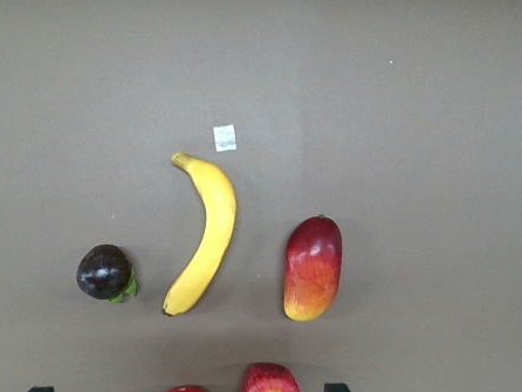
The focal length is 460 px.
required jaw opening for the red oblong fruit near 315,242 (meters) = 0.06
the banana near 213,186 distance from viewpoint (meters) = 0.51
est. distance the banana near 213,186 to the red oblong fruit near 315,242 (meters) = 0.13
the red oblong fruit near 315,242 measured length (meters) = 0.12
